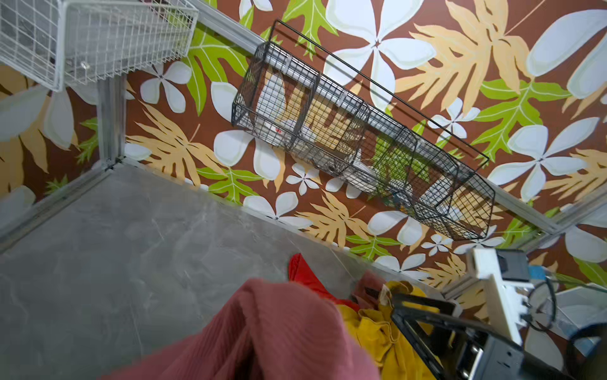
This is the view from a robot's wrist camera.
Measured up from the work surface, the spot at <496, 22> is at twenty-four inches.
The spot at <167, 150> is two inches above the work surface.
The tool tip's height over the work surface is fifteen inches.
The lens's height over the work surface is eighteen inches.
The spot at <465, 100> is twenty inches above the work surface.
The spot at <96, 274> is zero inches above the work surface.
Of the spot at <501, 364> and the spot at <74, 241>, the spot at <74, 241> is lower.
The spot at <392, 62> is nineteen inches above the work surface.
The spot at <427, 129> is sixteen inches above the work surface.
